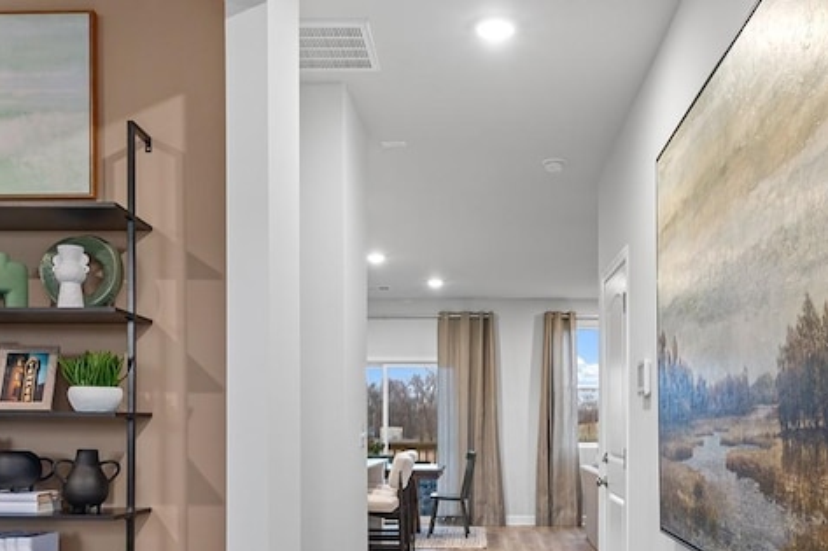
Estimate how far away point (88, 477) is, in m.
2.051
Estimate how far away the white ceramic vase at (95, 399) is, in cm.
204.3
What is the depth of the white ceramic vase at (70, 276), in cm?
207.6
